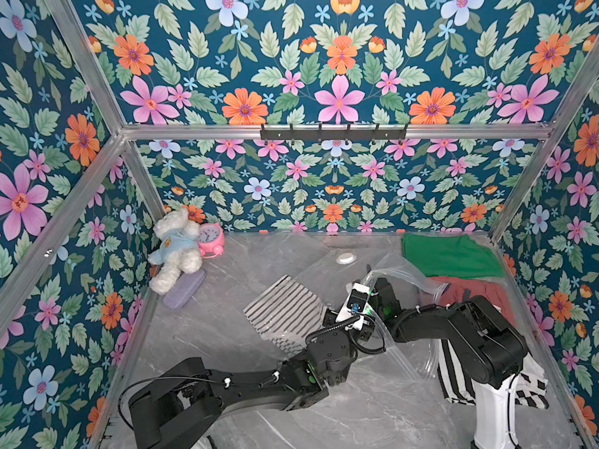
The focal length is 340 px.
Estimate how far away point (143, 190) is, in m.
1.076
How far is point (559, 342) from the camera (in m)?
0.970
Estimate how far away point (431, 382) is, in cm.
89.2
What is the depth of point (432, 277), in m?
1.094
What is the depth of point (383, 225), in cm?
123.9
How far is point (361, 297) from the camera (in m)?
0.611
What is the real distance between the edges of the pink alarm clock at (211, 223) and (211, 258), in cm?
13.2
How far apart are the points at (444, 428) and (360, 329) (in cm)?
38.0
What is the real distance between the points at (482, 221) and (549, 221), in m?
0.250
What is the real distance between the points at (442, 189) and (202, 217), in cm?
82.4
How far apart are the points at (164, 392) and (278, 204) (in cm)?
80.6
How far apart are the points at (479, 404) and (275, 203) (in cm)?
83.7
